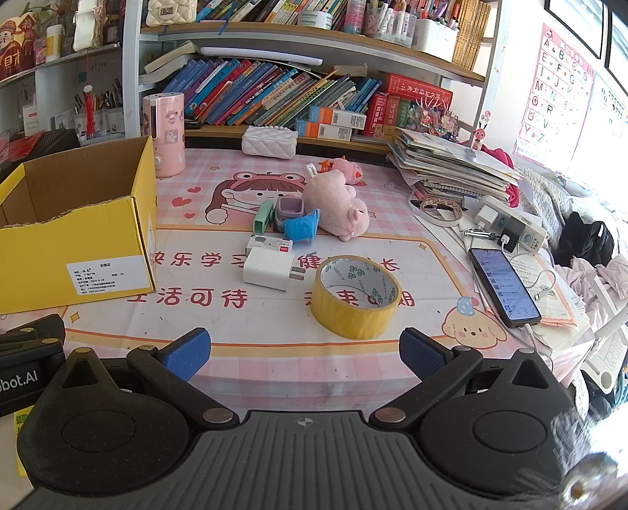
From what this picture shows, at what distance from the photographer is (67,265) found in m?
0.225

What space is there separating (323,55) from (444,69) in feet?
1.235

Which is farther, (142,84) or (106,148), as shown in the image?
(142,84)

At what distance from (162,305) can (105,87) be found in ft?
3.255

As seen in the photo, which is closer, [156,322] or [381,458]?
[381,458]

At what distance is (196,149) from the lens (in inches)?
25.86

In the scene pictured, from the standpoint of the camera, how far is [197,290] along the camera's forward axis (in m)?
0.308

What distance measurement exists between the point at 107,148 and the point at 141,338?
305mm

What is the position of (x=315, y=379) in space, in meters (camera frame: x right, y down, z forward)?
(0.010, 0.105, 0.245)

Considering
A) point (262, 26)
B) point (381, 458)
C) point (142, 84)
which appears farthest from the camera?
point (142, 84)

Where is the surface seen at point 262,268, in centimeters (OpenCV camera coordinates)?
(-4.5, 0.8, 31.5)

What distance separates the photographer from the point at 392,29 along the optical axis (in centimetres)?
51.0

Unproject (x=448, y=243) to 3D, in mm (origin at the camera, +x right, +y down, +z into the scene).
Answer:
(250, -30, 464)

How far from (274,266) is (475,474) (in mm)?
292

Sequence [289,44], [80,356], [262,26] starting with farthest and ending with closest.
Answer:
[289,44]
[262,26]
[80,356]

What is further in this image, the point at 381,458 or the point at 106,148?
the point at 106,148

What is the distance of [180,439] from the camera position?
46 millimetres

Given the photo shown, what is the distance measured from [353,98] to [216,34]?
42.0 cm

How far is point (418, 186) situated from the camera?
1.996 ft

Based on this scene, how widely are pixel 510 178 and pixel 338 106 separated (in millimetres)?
478

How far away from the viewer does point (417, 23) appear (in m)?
0.502

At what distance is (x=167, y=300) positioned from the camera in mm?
289

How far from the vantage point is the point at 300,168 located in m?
0.630
